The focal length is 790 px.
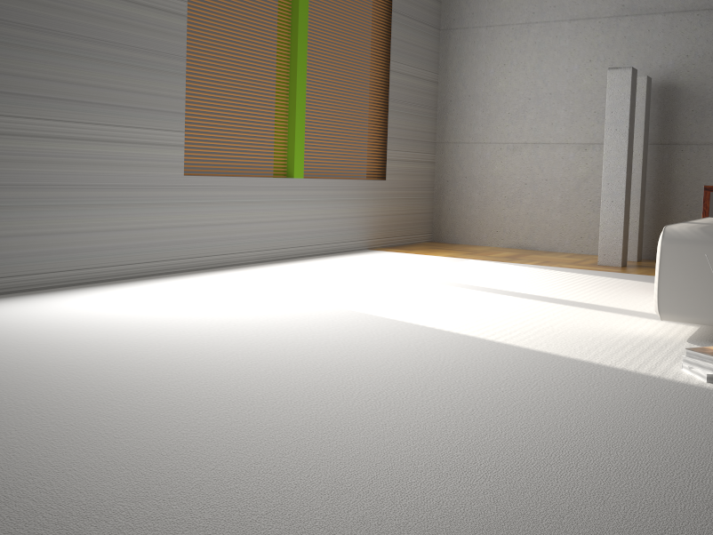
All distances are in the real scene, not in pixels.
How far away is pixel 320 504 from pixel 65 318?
2.32 meters

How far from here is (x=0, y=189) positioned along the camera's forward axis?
415cm

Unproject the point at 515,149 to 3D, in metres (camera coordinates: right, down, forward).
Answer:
(1.64, -1.22, 8.09)

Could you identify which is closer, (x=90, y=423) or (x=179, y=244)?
(x=90, y=423)

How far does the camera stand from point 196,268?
18.1ft

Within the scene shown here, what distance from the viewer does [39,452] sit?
1963 millimetres

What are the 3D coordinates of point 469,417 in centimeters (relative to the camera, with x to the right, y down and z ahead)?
(34, 45, 238)

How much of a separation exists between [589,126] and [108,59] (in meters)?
4.84

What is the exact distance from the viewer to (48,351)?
3005 mm

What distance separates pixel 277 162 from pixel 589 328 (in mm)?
3219

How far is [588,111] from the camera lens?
302 inches

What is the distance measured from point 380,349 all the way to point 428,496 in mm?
1463

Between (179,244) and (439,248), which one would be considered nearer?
(179,244)

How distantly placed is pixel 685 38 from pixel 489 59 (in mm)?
1917

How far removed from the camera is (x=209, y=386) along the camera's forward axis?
2611 millimetres

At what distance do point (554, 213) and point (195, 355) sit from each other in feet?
18.4

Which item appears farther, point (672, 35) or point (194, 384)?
point (672, 35)

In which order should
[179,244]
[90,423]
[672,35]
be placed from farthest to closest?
[672,35] > [179,244] > [90,423]

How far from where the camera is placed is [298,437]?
2.14 meters

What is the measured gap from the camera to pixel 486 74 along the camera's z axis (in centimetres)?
817

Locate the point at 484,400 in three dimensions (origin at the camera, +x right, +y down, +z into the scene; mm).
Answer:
(413, 426, 2565)

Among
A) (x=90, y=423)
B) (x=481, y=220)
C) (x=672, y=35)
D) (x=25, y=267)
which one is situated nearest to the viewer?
(x=90, y=423)

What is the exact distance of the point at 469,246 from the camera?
8224 millimetres
